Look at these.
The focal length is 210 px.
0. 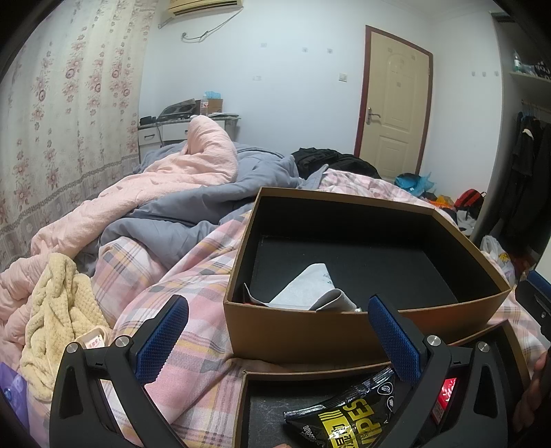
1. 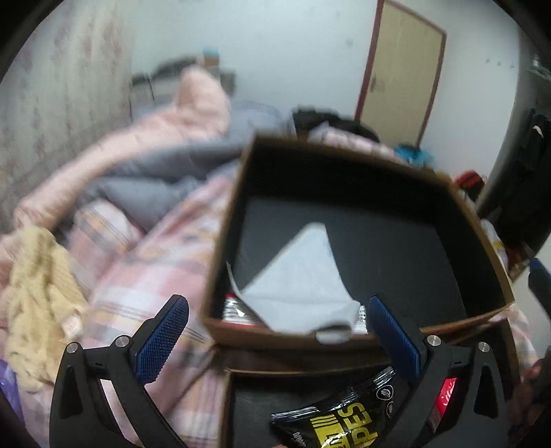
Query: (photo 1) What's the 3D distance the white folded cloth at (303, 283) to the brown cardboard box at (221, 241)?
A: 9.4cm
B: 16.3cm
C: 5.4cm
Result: A
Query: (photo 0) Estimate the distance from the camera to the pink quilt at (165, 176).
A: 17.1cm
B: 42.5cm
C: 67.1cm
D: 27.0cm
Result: B
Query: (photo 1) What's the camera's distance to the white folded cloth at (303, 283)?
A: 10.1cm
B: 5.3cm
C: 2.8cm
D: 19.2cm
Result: D
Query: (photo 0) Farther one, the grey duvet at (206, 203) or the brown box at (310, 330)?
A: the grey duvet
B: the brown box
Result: A
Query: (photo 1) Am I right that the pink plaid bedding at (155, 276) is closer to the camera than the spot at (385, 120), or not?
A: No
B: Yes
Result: B
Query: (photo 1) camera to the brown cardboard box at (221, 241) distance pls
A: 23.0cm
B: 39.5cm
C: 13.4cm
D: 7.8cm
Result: C
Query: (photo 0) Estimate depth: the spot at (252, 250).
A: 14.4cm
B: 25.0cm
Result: B
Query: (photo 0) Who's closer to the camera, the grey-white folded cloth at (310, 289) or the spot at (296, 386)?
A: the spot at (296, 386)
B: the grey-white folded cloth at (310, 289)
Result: A
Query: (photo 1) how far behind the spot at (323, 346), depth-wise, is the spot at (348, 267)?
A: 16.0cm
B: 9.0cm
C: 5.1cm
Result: B
